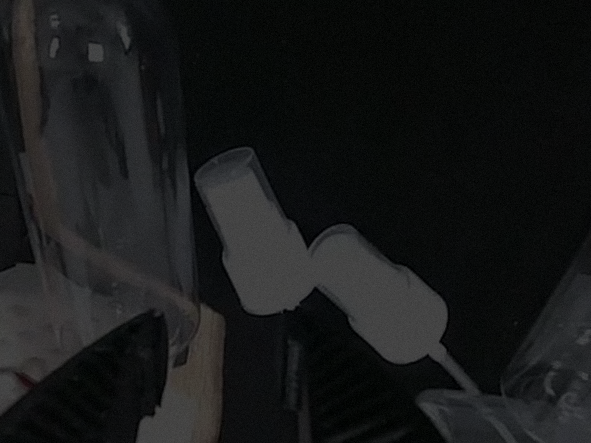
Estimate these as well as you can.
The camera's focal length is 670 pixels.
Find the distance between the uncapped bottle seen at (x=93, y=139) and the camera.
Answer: The estimated depth of the uncapped bottle seen at (x=93, y=139) from the camera is 0.147 m.
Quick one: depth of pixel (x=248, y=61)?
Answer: From where the picture was taken, pixel (x=248, y=61) is about 0.167 m away.
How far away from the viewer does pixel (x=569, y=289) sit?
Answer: Pixel (x=569, y=289) appears at a camera distance of 0.201 m.
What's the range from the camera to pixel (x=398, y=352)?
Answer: The distance from the camera to pixel (x=398, y=352) is 0.194 m.
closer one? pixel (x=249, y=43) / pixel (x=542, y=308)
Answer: Comparing pixel (x=249, y=43) and pixel (x=542, y=308), the smaller distance from the camera belongs to pixel (x=249, y=43).
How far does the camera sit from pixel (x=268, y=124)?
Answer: Looking through the camera, pixel (x=268, y=124) is about 0.176 m away.
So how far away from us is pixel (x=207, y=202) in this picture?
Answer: The picture puts pixel (x=207, y=202) at a depth of 0.181 m.
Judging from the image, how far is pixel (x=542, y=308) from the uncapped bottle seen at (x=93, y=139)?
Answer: The actual distance between pixel (x=542, y=308) and the uncapped bottle seen at (x=93, y=139) is close to 0.138 m.
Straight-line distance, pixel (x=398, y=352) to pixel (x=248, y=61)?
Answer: A straight line from pixel (x=398, y=352) to pixel (x=248, y=61) would be 0.091 m long.
